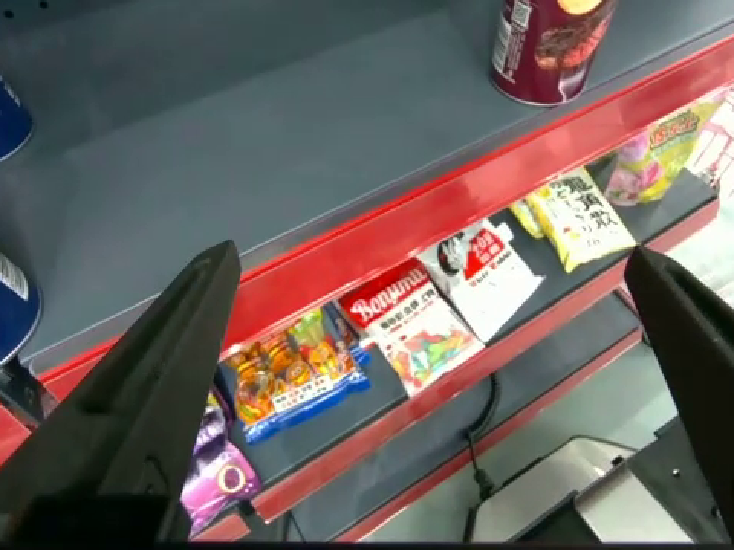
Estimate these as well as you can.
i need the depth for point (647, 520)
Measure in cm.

30.3 cm.

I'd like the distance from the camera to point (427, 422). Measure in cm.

104.4 cm.

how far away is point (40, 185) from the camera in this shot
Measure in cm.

31.4 cm.

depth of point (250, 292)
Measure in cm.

27.0 cm.

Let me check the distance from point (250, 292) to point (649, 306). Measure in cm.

20.2 cm.

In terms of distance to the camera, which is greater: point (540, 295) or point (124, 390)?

Point (540, 295).

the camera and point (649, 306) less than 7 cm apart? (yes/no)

No.

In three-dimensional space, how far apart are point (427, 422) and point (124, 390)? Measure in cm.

101.8 cm.

